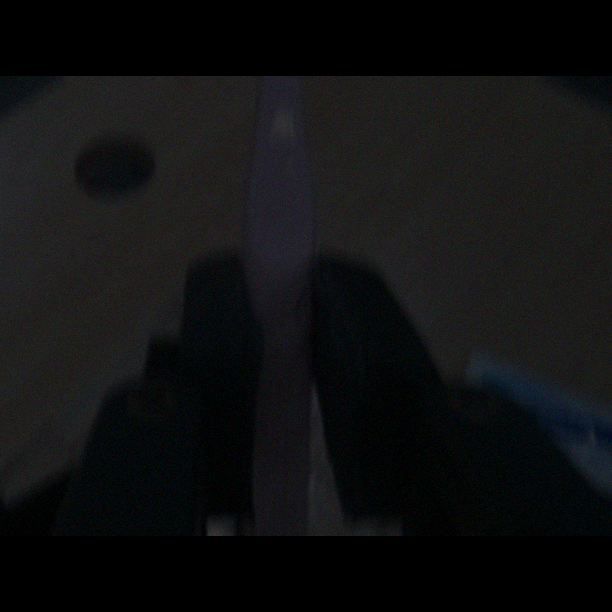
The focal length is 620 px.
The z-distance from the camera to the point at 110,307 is 31 centimetres.
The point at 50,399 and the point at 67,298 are 6 centimetres apart.
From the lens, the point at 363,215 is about 36 centimetres away.
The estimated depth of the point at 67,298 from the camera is 31 centimetres.
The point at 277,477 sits 10 centimetres from the camera.
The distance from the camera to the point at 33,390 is 29 centimetres.
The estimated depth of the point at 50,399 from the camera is 29 centimetres.
